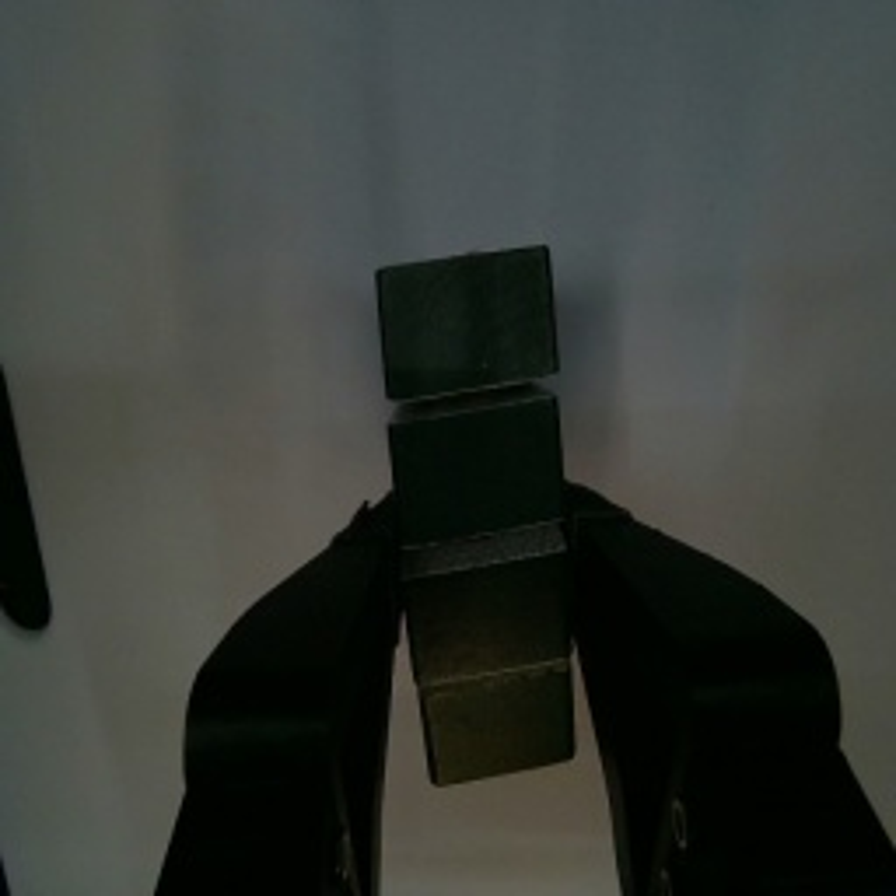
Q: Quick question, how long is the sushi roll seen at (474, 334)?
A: 0.03m
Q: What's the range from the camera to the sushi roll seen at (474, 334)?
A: 0.10m
